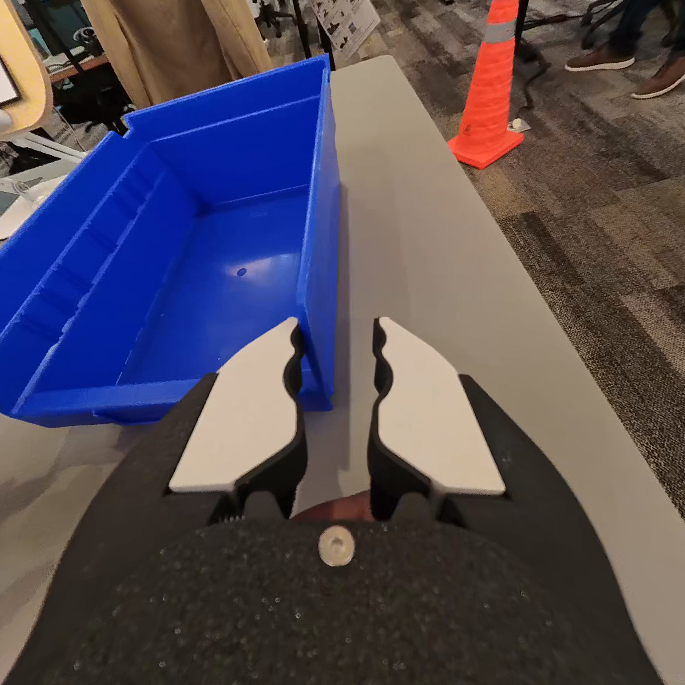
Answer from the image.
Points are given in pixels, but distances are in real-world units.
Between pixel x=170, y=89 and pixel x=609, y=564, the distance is 6 ft.
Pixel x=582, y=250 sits 4 ft from the camera.
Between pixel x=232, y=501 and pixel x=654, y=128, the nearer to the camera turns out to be pixel x=232, y=501.
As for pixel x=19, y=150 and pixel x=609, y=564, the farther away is pixel x=19, y=150.
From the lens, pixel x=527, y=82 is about 6 ft away.
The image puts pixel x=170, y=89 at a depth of 4 ft.
